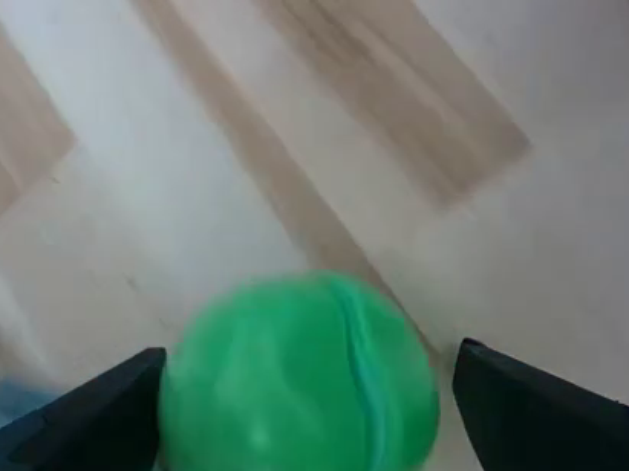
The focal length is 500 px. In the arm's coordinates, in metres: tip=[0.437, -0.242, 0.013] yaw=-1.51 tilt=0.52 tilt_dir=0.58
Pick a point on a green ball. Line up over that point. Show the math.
Green ball: at (299, 398)
Where the gripper would land: (307, 366)
Offset right in the picture ≈ 0.004 m
Offset up in the picture ≈ -0.003 m
Picture right, in the arm's axes = (cos(yaw), sin(yaw)) = (cos(-1.51), sin(-1.51)) = (0.061, -0.998)
Picture up, in the arm's axes = (-sin(yaw), cos(yaw)) = (0.998, 0.061)
Move = offset right × picture right + offset up × picture up = 0.004 × (0.061, -0.998) + (-0.003) × (0.998, 0.061) = (-0.003, -0.004) m
New position = tip + move = (0.437, -0.242) + (-0.003, -0.004) = (0.434, -0.246) m
Length of the move = √((-0.003)² + (-0.004)²) = 0.005 m
Lined up before moving (within 0.02 m)? 0.005 < 0.02, so yes
